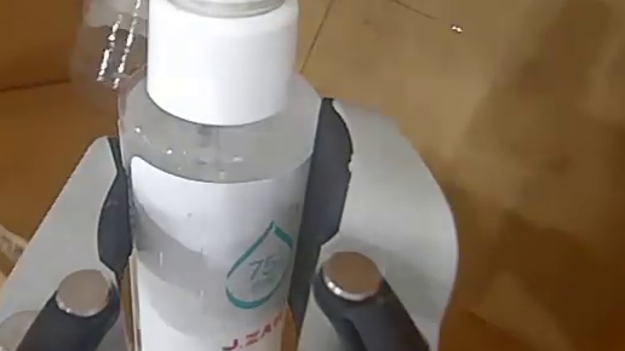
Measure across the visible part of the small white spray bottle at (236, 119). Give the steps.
Actual span ≈ 3.7 cm
Opposite edges: (123, 103), (313, 131)
Span in pixels = √((313 - 123)² + (131 - 103)²) = 192 px
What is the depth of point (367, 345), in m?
0.07
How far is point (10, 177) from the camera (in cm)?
24.6
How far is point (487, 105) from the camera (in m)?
0.24
